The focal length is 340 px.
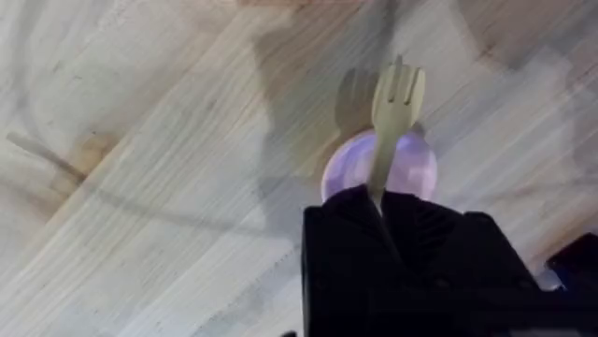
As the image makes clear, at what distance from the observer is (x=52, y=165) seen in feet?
0.673

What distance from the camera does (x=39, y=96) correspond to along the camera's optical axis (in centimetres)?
18.8

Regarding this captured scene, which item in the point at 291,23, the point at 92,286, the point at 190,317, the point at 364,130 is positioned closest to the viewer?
the point at 291,23

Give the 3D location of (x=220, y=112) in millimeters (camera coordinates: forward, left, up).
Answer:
(205, 46, 36)

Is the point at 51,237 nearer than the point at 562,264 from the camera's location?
Yes

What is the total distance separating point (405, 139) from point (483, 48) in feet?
0.236

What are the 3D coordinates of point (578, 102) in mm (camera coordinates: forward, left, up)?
(235, -195, 48)

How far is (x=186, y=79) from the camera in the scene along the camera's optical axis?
0.638ft

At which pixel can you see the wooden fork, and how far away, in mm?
(388, 126), 197 mm

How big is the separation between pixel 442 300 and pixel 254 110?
15.0cm

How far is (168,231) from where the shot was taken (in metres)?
0.235

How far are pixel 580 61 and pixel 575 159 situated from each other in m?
0.075

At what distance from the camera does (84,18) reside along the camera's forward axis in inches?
6.91

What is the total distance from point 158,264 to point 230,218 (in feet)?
0.210

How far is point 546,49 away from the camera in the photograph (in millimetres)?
215

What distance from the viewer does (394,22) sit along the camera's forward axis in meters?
0.196

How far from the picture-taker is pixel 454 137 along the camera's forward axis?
0.233m

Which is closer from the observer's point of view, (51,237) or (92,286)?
(51,237)
